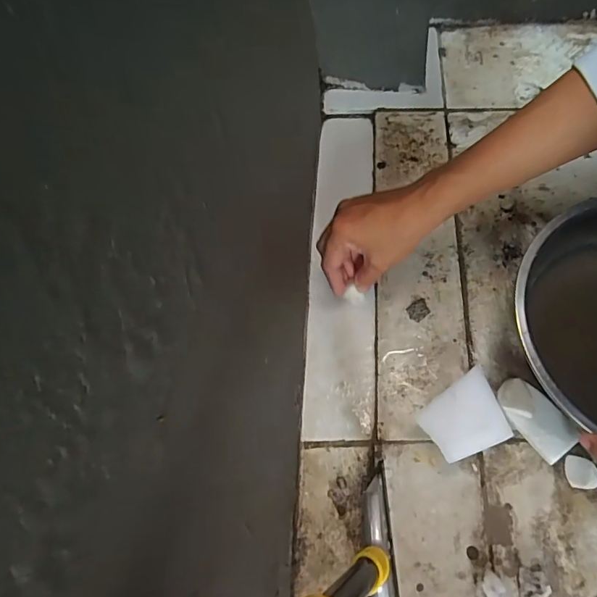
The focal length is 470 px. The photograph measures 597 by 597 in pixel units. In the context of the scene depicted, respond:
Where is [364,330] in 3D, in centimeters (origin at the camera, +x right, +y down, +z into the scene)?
(7.0, 3.2, 46.0)

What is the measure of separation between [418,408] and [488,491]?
0.296ft

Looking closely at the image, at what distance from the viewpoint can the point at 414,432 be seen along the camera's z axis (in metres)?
0.405

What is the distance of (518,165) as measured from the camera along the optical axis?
349 mm

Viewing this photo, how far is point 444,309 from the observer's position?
1.468ft

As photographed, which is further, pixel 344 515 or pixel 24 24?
pixel 24 24

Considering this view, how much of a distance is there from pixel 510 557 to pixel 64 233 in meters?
0.384

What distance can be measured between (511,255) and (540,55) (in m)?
0.316

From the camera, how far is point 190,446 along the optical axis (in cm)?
21.0

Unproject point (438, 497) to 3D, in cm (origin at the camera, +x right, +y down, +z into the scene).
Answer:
(12.1, 16.7, 37.8)

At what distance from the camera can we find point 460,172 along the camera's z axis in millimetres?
366

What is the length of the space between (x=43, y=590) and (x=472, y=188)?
355 millimetres

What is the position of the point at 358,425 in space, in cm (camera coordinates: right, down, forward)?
(6.0, 11.6, 42.5)

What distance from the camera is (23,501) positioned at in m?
0.122

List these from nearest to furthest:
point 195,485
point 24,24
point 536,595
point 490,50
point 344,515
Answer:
point 195,485
point 536,595
point 344,515
point 24,24
point 490,50

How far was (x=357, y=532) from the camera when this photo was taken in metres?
0.392

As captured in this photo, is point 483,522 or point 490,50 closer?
point 483,522

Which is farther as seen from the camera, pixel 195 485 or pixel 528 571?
pixel 528 571

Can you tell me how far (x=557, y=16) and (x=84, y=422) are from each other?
28.83 inches

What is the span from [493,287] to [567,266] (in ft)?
0.249

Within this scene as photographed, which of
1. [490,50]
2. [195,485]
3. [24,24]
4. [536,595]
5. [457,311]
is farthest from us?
[490,50]

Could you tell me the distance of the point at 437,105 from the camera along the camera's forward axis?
565mm

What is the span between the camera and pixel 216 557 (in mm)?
237
